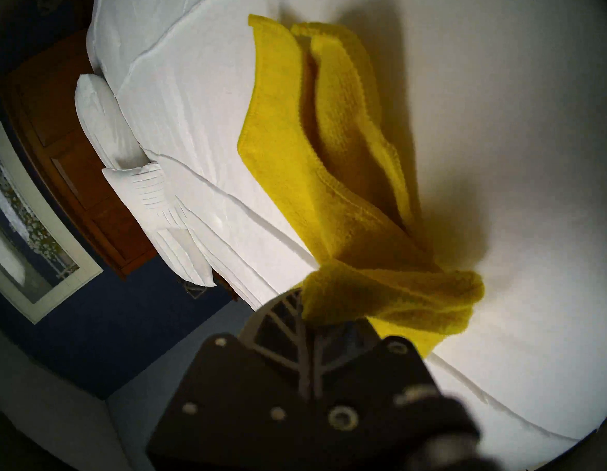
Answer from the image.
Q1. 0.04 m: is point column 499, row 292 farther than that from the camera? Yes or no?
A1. Yes

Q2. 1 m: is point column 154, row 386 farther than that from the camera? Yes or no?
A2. Yes

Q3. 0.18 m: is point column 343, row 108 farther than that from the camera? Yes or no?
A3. No

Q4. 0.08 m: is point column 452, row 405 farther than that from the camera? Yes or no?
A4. No

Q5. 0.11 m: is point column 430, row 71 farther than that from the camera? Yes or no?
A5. No

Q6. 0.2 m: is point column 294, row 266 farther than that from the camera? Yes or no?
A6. Yes

